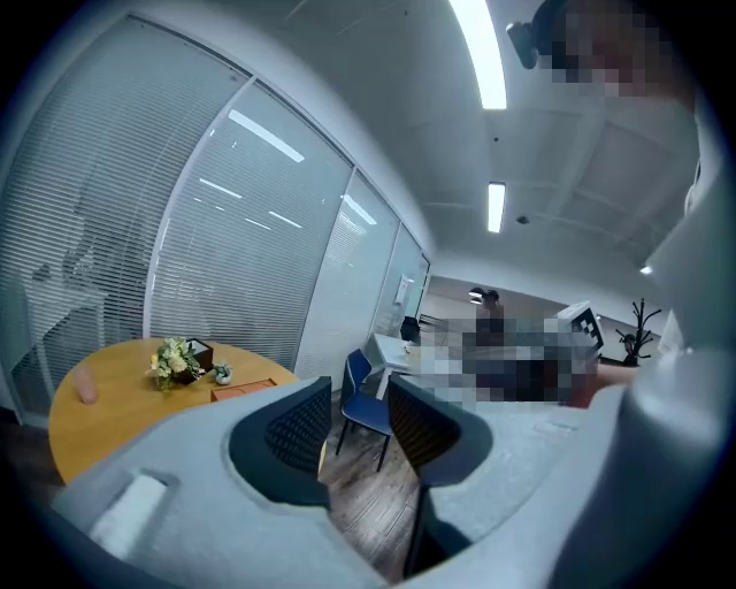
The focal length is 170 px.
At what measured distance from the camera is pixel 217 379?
521mm

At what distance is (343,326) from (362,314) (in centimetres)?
35.4

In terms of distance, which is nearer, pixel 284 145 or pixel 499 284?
pixel 284 145

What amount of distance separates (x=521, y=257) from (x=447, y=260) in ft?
6.13

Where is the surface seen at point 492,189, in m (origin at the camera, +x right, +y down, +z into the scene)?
(1.581, -1.301, 1.694)

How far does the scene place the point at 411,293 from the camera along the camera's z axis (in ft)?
11.26

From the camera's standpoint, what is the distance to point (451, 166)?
2.20 meters

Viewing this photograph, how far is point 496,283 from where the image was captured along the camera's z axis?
141.16 inches

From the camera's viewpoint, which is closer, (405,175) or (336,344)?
(336,344)

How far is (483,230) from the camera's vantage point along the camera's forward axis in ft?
11.71

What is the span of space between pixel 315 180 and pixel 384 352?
1685 millimetres

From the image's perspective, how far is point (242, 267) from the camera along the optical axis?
93.7cm

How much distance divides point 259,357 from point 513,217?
4.38 meters

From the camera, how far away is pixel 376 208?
190.8 cm

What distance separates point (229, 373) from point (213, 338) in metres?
0.49

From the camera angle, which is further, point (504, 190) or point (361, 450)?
point (504, 190)

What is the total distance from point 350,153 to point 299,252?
107.4cm

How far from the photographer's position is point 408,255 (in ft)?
9.68

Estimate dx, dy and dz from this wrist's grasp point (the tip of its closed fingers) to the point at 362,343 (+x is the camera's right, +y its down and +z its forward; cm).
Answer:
(-5.7, 63.3, 218.7)

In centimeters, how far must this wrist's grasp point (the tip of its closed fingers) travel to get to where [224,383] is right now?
78.4

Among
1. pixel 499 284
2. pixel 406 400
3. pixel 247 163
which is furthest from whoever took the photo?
pixel 499 284

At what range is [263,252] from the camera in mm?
1034

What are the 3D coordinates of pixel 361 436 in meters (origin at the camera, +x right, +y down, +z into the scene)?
(-0.043, 1.323, 1.326)

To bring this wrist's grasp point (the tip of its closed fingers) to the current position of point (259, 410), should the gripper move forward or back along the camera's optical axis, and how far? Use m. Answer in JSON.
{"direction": "back", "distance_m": 0.053}

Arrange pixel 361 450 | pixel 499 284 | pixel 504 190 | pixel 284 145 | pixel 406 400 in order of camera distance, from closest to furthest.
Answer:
pixel 406 400
pixel 284 145
pixel 361 450
pixel 504 190
pixel 499 284

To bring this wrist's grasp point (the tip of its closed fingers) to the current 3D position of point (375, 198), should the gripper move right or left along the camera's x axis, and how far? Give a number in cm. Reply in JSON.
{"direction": "right", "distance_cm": 9.7}

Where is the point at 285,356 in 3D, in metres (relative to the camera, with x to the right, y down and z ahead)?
(-0.679, 0.533, 1.338)
